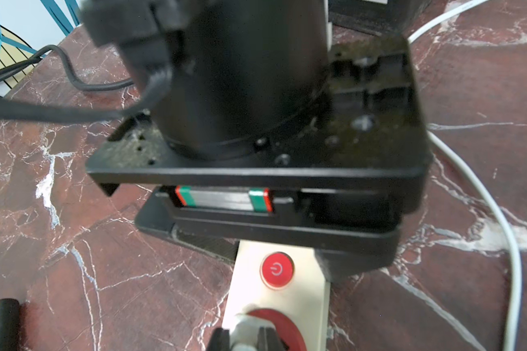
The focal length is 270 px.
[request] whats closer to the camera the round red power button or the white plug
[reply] the white plug
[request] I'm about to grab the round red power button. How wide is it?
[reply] around 0.017 m
